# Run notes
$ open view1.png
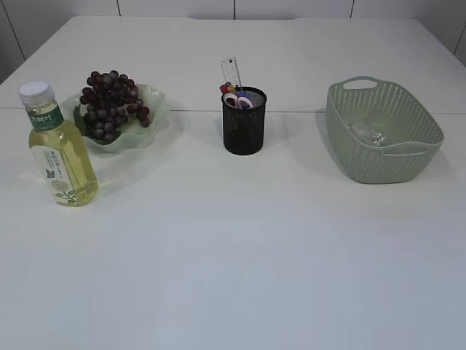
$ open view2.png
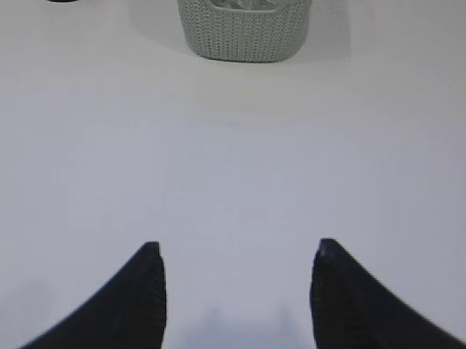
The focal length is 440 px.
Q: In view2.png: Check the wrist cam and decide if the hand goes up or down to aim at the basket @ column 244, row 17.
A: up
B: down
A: A
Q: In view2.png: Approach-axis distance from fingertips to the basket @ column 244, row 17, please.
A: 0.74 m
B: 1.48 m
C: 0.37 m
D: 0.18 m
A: C
